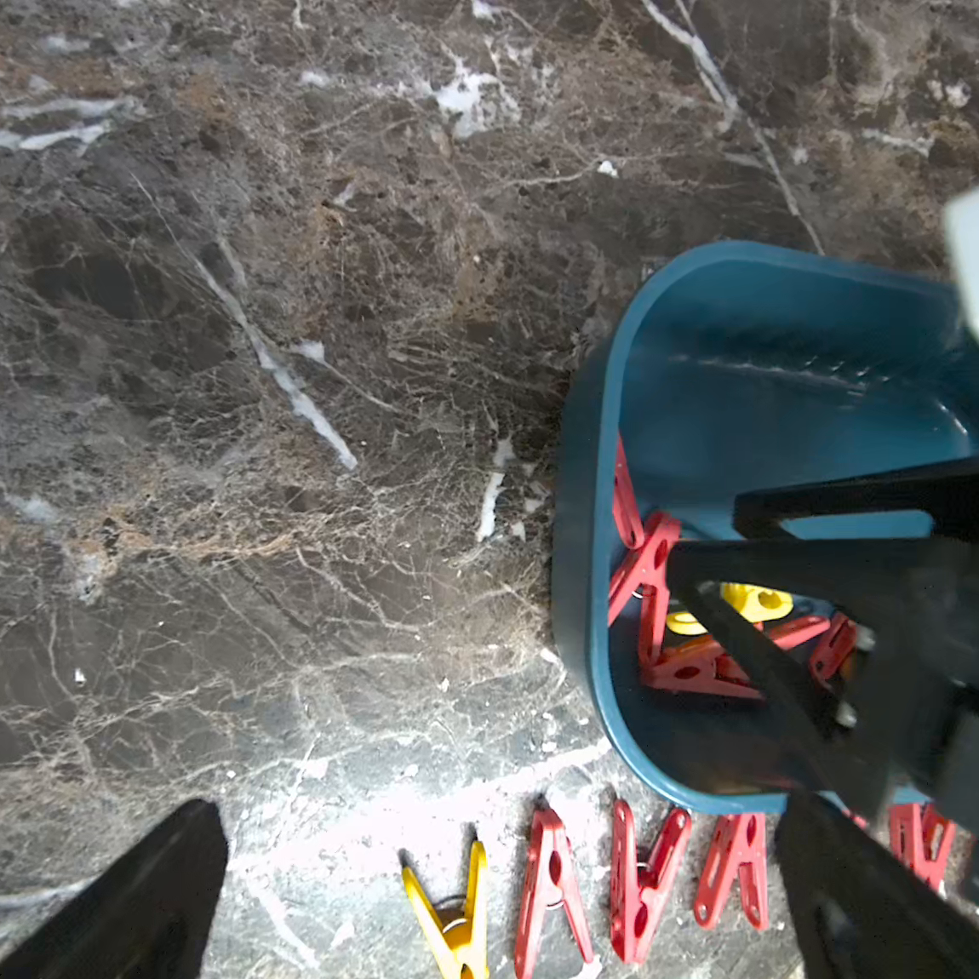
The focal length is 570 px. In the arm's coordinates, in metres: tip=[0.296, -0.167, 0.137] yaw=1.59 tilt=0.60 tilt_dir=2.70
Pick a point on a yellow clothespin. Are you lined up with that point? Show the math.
Yellow clothespin: pixel (460, 945)
Spot straight below the gripper: (399, 661)
Gap right in the picture ≈ 0.021 m
Gap up in the picture ≈ -0.093 m
Picture right, in the arm's axes = (cos(yaw), sin(yaw)) = (cos(1.59), sin(1.59)) = (-0.019, 1.000)
Picture up, in the arm's axes = (-sin(yaw), cos(yaw)) = (-1.000, -0.019)
Move = gap right × picture right + gap up × picture up = 0.021 × (-0.019, 1.000) + (-0.093) × (-1.000, -0.019) = (0.093, 0.023) m
New position = tip + move = (0.296, -0.167) + (0.093, 0.023) = (0.389, -0.144) m
Length of the move = √(0.093² + 0.023²) = 0.096 m
Lined up (within 0.02 m)? 0.096 ≥ 0.02, so no
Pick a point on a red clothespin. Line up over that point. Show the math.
Red clothespin: pixel (636, 891)
Spot straight below the gripper: (399, 661)
Gap right in the picture ≈ 0.090 m
Gap up in the picture ≈ -0.087 m
Picture right, in the arm's axes = (cos(yaw), sin(yaw)) = (cos(1.59), sin(1.59)) = (-0.019, 1.000)
Picture up, in the arm's axes = (-sin(yaw), cos(yaw)) = (-1.000, -0.019)
Move = gap right × picture right + gap up × picture up = 0.090 × (-0.019, 1.000) + (-0.087) × (-1.000, -0.019) = (0.085, 0.092) m
New position = tip + move = (0.296, -0.167) + (0.085, 0.092) = (0.381, -0.075) m
Length of the move = √(0.085² + 0.092²) = 0.125 m
Already lined up (within 0.02 m)? 0.125 ≥ 0.02, so no
